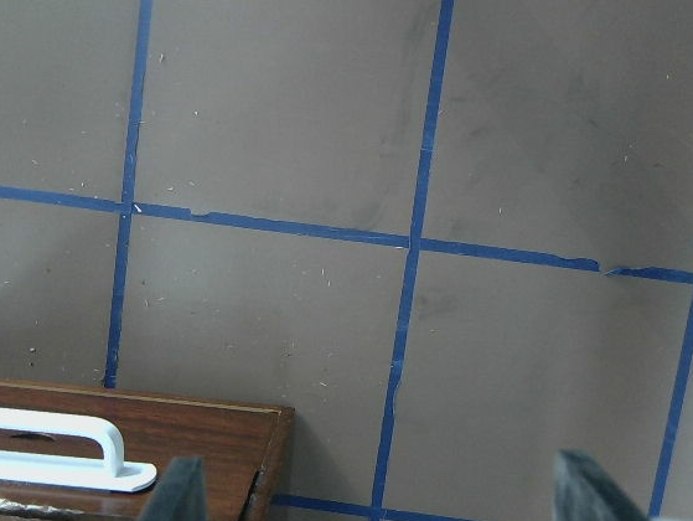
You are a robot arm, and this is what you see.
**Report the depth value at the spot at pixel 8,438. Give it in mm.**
Around 412mm.

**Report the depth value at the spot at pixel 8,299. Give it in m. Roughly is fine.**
Around 0.49m.

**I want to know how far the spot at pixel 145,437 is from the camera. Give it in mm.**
Around 426mm.

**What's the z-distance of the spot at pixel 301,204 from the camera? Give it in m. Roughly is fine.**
Around 0.48m.

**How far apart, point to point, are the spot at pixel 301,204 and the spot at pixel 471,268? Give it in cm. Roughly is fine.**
Around 15cm.

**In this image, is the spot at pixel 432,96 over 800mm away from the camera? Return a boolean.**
False

